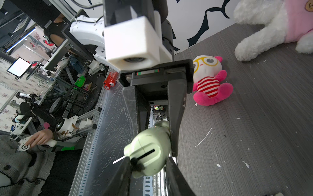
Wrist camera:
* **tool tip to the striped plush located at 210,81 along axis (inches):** 11.0
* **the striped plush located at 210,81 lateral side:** right
